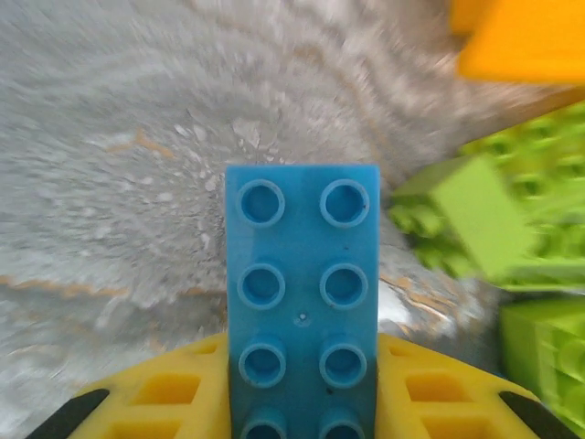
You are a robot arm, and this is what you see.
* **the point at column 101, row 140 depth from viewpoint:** 11 centimeters
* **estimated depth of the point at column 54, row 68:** 11 centimeters
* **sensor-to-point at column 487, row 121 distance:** 13 centimeters
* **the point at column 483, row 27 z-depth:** 9 centimeters
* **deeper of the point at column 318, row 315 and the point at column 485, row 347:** the point at column 485, row 347
